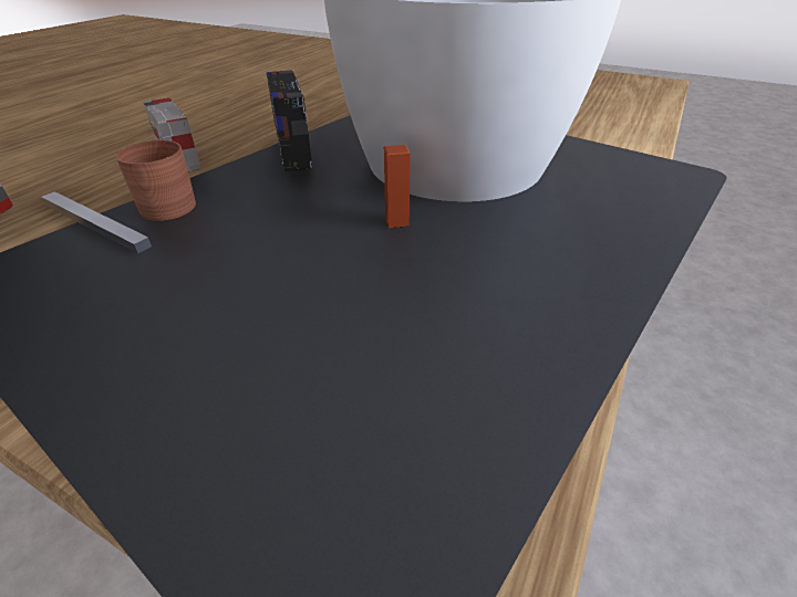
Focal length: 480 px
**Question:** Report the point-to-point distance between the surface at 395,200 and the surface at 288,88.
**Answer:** 16.3 cm

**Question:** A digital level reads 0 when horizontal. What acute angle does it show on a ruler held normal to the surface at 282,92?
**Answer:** 89°

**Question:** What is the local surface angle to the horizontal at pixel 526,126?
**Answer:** 78°

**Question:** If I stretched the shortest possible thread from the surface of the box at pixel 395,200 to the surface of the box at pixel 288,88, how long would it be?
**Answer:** 11.6 cm

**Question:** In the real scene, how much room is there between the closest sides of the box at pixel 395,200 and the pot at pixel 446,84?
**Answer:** 1.8 cm

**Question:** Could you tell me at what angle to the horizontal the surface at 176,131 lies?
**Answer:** 90°

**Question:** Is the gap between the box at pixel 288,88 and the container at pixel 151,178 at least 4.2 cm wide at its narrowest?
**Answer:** yep

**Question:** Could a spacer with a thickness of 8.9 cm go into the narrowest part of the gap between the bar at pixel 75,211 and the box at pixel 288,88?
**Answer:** yep

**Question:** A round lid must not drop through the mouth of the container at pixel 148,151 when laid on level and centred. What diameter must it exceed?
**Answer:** 4.3 cm

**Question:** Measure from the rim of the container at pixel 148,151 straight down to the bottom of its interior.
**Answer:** 4.0 cm

